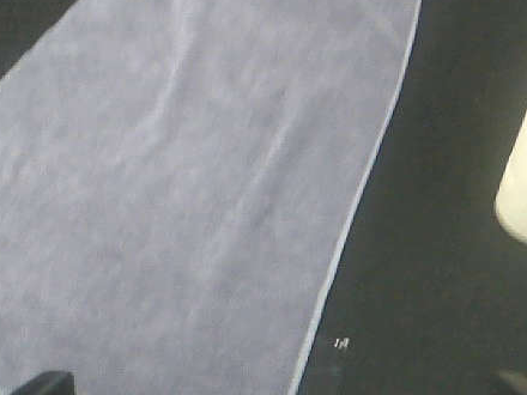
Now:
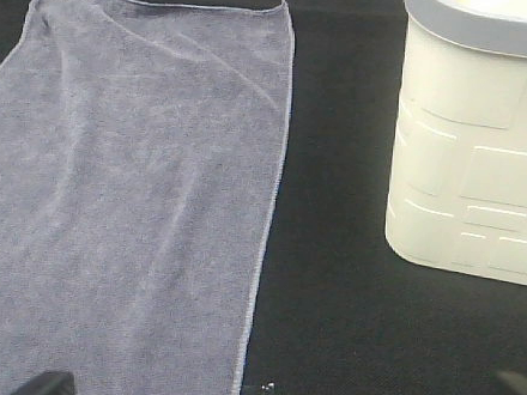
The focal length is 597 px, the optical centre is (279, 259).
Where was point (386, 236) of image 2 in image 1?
[496, 204]
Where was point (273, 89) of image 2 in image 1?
[396, 20]
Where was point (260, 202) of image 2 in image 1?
[363, 145]
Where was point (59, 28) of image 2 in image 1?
out of view
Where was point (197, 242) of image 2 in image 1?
[290, 179]
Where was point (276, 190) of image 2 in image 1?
[382, 135]
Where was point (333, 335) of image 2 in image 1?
[418, 301]
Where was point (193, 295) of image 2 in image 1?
[278, 235]
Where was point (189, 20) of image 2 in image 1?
out of view
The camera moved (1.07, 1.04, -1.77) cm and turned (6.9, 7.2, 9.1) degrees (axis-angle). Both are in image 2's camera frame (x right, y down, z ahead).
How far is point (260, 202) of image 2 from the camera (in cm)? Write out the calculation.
Same point in image 1: (363, 145)
Lens distortion: small
Corrected for the turn = (363, 145) rotated by (-6.9, -7.2, -9.1) degrees = (274, 213)
Shift in x = 274 − 260 = 14 px
Pixels from centre = 274 − 279 = -5 px
Depth = (focal length × move right − pixels from centre × move ahead) / shift = (597 × 1.07 − (-5) × (-1.77)) / 14 = (638.79 − 8.85) / 14 = 629.94 / 14 = 45.0 cm
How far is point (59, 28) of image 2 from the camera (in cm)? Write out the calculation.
Same point in image 1: out of view, so can't triangulate
Depth ≈ 61.7 cm
